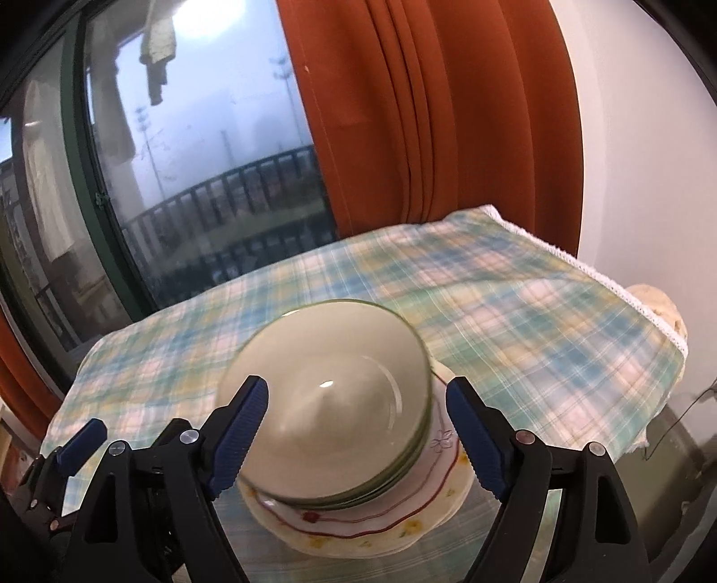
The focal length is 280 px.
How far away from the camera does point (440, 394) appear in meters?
0.207

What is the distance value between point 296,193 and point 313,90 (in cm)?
30.7

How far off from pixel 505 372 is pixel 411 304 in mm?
172

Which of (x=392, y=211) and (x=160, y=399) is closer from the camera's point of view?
(x=160, y=399)

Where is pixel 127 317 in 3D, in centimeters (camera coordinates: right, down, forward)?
(-76.4, 3.5, 68.7)

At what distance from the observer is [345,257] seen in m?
0.574

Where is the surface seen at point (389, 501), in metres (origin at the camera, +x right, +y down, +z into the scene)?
(0.021, 0.125, 0.145)

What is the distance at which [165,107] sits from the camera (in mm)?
464

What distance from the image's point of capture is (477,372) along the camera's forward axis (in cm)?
27.0

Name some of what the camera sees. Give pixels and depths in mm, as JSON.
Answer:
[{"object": "flowered plates", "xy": [359, 529], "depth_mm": 131}, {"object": "green bowls", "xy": [327, 404], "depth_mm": 164}]

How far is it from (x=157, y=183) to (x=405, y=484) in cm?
86.7

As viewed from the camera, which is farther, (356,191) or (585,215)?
(585,215)

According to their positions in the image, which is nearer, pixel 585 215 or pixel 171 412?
pixel 171 412

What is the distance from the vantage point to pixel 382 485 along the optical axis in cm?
10.6

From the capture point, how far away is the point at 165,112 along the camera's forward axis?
0.472 meters

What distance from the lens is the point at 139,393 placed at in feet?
1.110

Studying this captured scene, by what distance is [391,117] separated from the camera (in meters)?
0.443

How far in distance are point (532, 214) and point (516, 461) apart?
708 millimetres
